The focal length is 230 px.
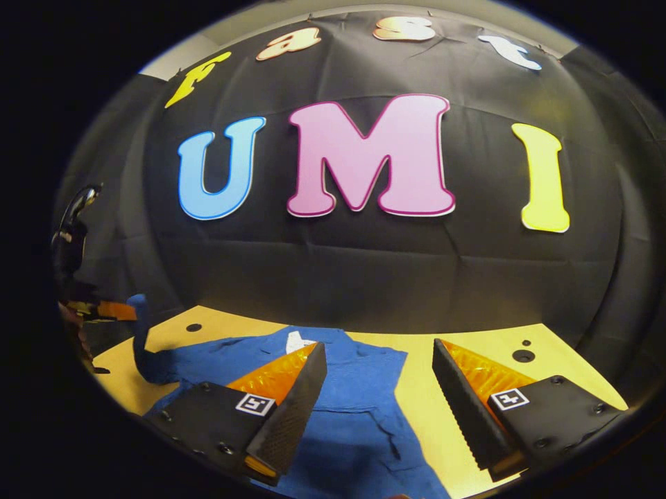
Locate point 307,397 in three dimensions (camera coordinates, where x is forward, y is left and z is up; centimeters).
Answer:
(9.4, 1.8, -8.9)

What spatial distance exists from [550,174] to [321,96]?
58.9cm

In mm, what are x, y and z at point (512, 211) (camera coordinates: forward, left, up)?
(344, -363, 94)

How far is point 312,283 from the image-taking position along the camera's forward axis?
51.8 cm

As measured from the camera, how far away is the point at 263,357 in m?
0.420

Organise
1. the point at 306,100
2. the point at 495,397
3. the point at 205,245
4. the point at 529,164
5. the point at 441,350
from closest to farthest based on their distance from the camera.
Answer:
the point at 495,397
the point at 441,350
the point at 529,164
the point at 306,100
the point at 205,245

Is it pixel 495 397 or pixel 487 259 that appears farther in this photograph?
pixel 487 259

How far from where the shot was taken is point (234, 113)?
1.578ft

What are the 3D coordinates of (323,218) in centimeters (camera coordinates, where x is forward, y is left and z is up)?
(47.2, 2.1, 7.4)

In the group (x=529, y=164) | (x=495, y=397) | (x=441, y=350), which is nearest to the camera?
(x=495, y=397)

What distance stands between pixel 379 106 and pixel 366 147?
12.5cm

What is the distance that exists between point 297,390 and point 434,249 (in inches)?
15.91

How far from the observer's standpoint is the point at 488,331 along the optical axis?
0.408 m

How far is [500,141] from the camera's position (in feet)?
1.073

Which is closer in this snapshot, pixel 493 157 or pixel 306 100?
pixel 493 157

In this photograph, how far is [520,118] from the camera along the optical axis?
300 mm

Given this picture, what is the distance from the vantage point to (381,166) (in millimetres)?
407

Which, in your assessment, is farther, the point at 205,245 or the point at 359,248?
the point at 205,245

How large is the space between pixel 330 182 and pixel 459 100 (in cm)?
38.0

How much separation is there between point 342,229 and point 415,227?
0.150 meters

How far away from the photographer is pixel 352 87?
401 mm

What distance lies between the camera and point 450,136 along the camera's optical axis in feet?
1.172

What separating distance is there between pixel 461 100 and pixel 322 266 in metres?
0.555
